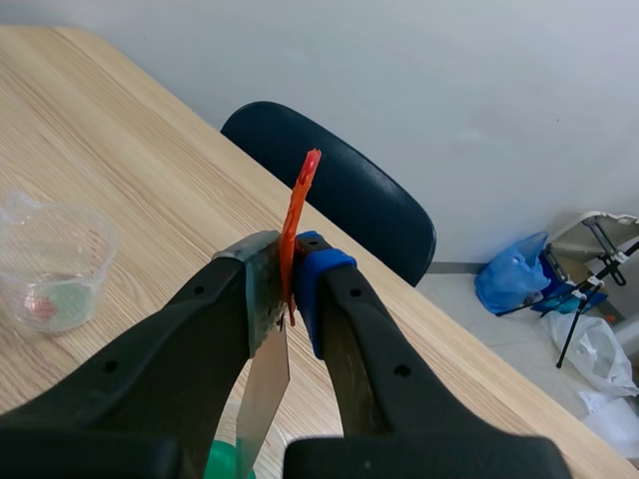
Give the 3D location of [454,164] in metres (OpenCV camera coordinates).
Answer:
(0.446, -0.252, 1.346)

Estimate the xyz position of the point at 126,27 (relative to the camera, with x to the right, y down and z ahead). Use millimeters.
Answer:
(-405, -427, 784)

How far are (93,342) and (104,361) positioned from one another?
352 mm

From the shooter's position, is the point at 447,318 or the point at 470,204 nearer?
the point at 447,318

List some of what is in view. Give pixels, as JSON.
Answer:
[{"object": "sheet", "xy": [262, 383]}]

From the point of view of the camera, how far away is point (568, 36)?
1.085 metres

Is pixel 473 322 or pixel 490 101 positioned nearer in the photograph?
pixel 490 101

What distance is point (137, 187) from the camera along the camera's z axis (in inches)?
20.56

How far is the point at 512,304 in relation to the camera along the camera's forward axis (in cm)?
186.3

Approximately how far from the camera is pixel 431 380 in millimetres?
64

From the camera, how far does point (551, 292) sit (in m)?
1.857

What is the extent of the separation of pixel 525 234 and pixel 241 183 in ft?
5.288

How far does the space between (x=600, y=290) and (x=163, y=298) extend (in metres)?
2.154

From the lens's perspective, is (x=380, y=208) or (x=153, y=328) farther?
(x=380, y=208)

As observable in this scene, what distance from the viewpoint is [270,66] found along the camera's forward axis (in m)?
0.925

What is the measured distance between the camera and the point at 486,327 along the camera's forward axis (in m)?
1.759

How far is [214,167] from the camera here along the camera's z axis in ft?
2.029

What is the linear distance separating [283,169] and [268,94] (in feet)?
1.249
